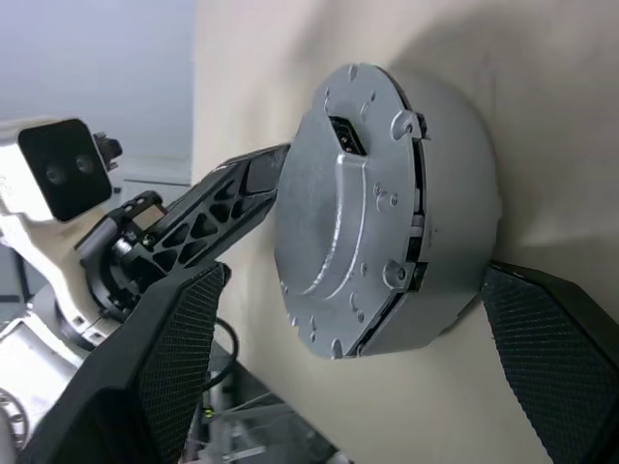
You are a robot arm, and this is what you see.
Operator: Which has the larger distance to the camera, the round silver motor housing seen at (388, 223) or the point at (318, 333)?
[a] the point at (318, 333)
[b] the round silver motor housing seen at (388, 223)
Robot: a
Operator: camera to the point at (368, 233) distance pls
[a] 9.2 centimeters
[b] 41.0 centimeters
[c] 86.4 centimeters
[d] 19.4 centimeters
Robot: a
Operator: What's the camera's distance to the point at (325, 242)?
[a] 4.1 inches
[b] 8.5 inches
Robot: a
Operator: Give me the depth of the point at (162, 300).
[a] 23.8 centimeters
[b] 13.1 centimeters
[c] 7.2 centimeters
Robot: c
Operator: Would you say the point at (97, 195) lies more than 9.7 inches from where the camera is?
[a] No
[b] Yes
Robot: a
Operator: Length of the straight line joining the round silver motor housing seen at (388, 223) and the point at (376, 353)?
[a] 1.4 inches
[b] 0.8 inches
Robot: a
